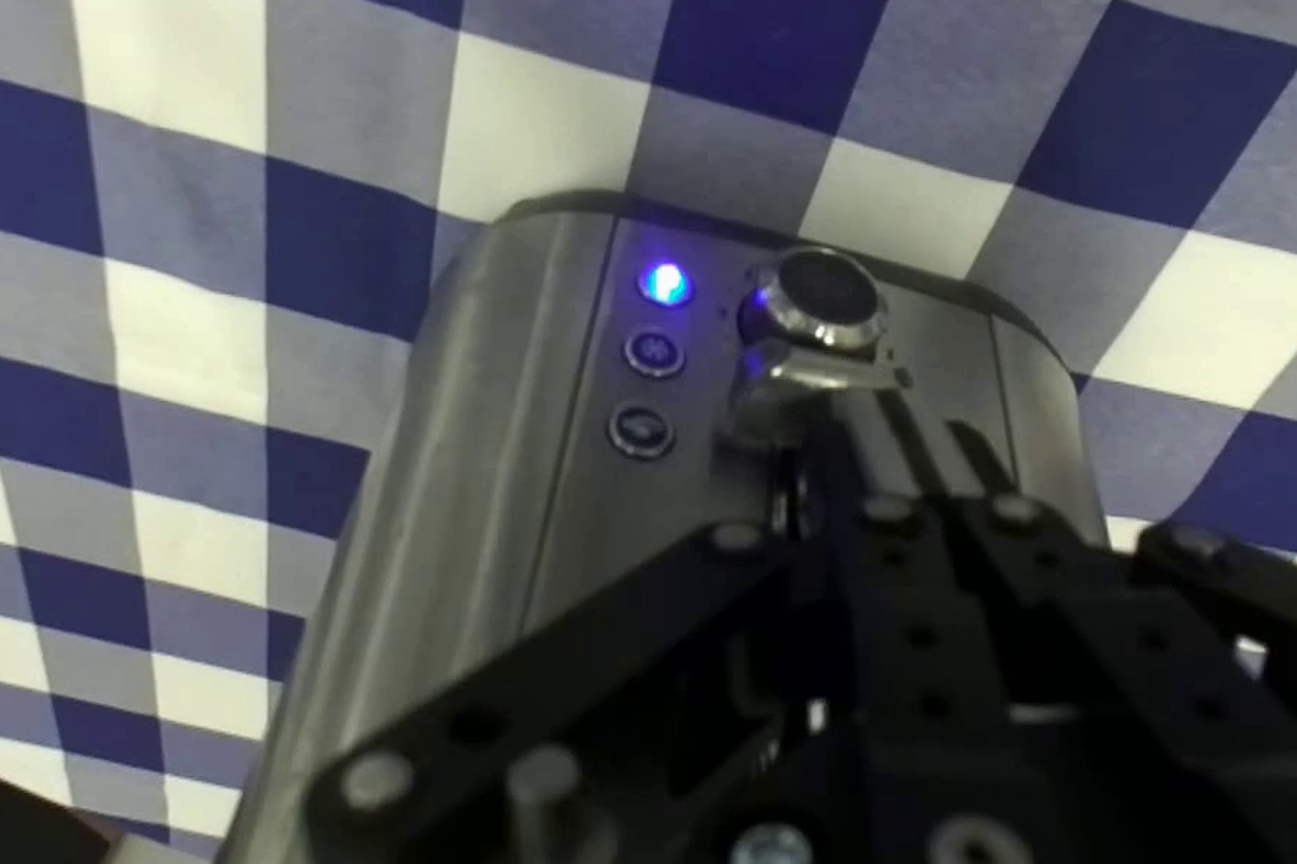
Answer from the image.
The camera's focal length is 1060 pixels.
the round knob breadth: 24 mm
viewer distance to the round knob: 186 mm
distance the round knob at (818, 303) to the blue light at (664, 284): 30 mm
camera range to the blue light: 198 mm
